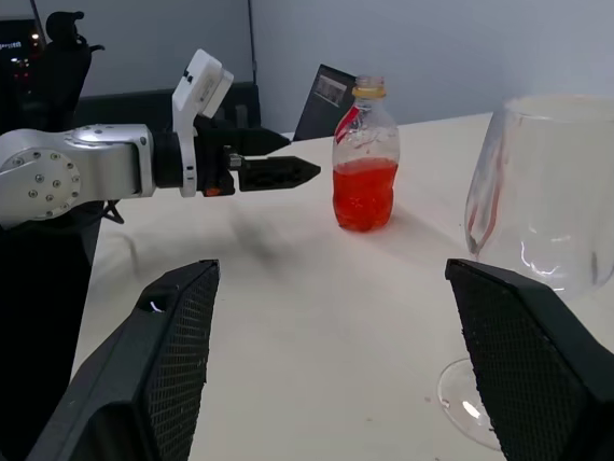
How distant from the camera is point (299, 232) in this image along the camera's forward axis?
0.452 metres

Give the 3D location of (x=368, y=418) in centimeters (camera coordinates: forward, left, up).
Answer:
(25.6, -3.8, -11.3)

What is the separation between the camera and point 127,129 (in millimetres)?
337

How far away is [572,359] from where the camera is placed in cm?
6.4

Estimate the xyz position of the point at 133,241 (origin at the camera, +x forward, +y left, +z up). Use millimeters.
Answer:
(443, 183, -12)

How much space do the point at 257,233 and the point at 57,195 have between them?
7.83 inches

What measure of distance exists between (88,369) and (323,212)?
431 millimetres

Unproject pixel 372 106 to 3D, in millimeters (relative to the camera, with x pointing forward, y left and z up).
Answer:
(396, -61, 115)

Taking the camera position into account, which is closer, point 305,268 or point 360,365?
point 360,365

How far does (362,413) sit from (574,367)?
218 mm

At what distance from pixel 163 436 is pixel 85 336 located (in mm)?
303

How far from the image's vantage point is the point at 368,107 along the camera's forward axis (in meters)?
0.395

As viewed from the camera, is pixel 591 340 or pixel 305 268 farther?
pixel 305 268

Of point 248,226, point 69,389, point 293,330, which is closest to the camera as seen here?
point 69,389

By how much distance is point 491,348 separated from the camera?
0.084 m

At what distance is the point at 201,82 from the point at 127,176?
0.096 metres

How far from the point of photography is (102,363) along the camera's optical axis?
0.204ft

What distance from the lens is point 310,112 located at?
1.017m

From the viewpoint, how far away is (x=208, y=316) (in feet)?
0.309

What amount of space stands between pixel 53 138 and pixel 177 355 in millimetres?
302

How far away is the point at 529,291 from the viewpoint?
0.078m

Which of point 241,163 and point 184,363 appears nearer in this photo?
point 184,363

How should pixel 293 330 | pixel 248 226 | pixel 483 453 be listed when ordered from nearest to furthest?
pixel 483 453 < pixel 293 330 < pixel 248 226
